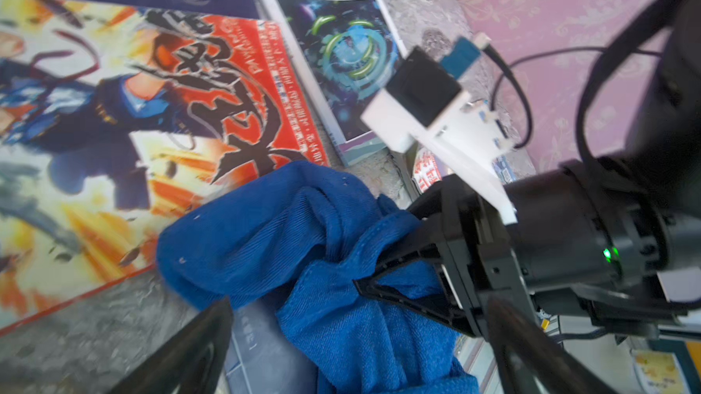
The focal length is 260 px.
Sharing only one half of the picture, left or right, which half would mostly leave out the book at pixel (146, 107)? right
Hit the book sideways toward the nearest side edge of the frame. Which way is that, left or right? left
